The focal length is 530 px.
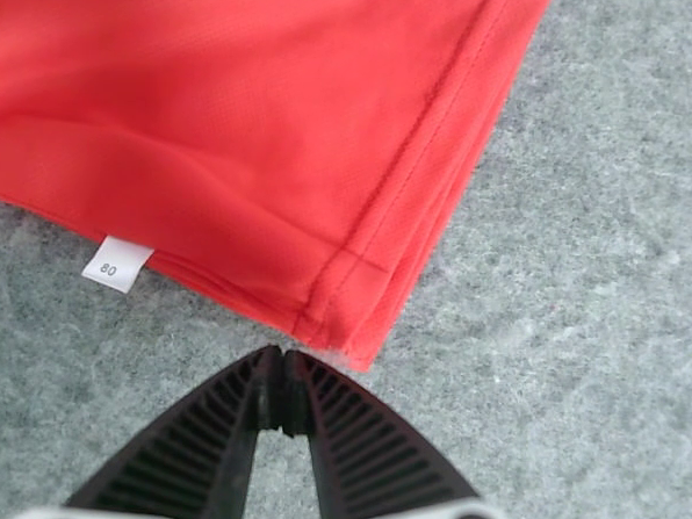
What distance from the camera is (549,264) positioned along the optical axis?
0.18m

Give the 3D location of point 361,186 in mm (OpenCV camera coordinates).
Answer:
(5, -24, 176)

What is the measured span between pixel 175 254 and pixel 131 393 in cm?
5.0

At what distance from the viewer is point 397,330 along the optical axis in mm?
182

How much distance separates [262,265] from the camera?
171 mm

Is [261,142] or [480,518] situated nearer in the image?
[480,518]

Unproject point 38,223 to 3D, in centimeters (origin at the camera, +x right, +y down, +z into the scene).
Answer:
(-10.7, -1.3, 18.2)

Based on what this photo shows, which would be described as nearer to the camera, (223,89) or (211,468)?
(211,468)

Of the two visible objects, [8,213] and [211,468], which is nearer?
[211,468]

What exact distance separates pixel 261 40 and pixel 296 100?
23mm

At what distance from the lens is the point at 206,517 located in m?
0.08

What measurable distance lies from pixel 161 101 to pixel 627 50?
0.16 meters

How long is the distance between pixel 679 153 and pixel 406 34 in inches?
4.06

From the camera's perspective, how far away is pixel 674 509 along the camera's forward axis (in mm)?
178

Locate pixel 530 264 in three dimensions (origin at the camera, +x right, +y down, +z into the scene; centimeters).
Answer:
(6.3, 0.2, 18.3)

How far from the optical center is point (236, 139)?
177 mm

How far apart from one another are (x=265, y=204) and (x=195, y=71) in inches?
2.00

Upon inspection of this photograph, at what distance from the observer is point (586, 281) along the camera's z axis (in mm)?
183

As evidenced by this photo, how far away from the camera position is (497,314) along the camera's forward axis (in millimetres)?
182

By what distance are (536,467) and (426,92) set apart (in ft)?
0.43

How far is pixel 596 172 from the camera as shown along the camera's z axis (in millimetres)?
186
